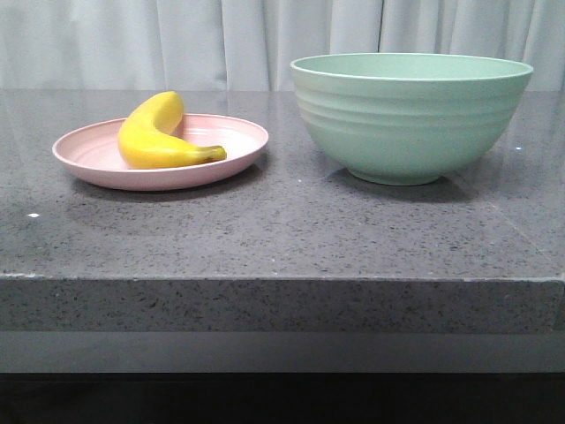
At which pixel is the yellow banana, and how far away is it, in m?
(146, 140), 0.358 m
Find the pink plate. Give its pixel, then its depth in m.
(93, 155), 0.441 m
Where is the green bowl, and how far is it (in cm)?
(384, 118), 30.8 cm
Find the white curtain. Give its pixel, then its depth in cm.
(47, 46), 80.6 cm
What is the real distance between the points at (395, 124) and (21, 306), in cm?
26.8
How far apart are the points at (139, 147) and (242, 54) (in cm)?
50.8
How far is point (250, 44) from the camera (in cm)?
79.5
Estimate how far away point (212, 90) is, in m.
0.836
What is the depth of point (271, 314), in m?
0.261
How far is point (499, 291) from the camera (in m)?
0.252
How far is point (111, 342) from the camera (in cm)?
29.3
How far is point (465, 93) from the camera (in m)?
0.294
